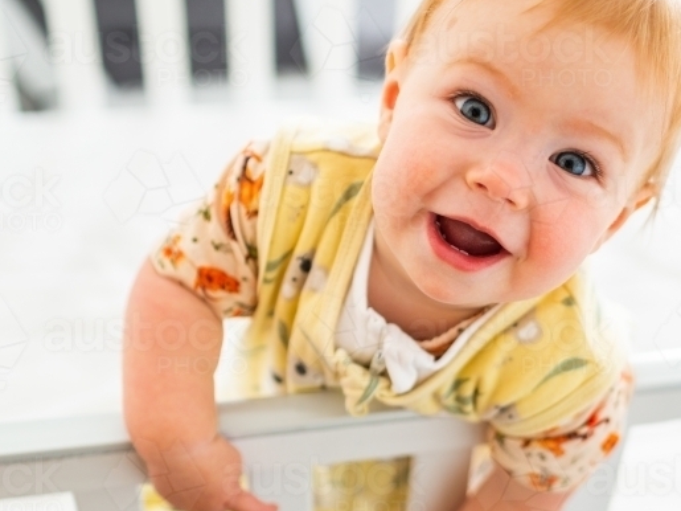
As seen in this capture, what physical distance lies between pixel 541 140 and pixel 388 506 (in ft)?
1.33

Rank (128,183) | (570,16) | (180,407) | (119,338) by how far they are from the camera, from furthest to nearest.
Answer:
1. (128,183)
2. (119,338)
3. (180,407)
4. (570,16)

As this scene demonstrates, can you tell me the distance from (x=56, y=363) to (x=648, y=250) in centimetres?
69

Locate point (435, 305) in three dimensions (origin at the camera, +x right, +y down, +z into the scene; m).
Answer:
(0.06, 0.03, 0.63)

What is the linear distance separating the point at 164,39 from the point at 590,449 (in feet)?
3.11

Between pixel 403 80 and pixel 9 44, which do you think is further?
pixel 9 44

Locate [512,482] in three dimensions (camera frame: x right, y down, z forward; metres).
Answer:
(0.11, 0.14, 0.64)

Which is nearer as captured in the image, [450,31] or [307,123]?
[450,31]

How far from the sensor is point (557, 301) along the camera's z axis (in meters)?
0.61

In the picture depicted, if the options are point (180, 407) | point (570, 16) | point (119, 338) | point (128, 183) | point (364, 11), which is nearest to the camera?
point (570, 16)

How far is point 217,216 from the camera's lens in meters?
0.63

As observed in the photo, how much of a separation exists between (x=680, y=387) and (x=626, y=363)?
35mm

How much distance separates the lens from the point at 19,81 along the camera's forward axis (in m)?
1.91

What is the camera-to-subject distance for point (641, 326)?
1131 millimetres

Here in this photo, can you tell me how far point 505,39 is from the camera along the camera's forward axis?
495 millimetres

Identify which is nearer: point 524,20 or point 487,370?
point 524,20

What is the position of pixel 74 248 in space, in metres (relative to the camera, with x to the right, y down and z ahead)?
(-0.31, -0.01, 1.24)

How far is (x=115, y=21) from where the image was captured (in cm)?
185

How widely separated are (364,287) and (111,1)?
138 cm

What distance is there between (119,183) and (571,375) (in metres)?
0.85

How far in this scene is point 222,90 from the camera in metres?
1.85

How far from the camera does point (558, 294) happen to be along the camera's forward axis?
2.01 ft

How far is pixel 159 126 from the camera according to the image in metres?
1.40
